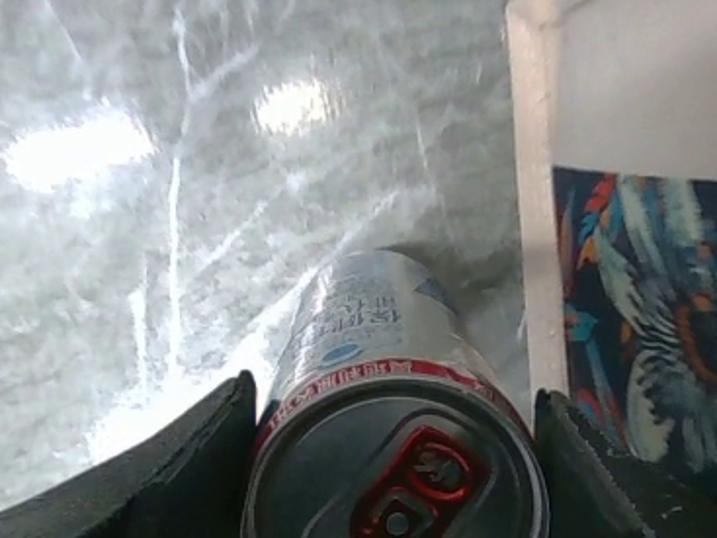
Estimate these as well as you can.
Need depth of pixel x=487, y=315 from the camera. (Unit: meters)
Approximately 0.28 meters.
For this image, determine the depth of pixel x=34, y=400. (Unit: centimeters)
Approximately 29 centimeters.
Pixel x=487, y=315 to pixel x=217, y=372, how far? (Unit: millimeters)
Approximately 102 millimeters.
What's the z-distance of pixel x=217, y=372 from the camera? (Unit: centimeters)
Approximately 29 centimeters.
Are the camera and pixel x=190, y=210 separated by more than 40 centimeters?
No.
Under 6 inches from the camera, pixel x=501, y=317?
No.
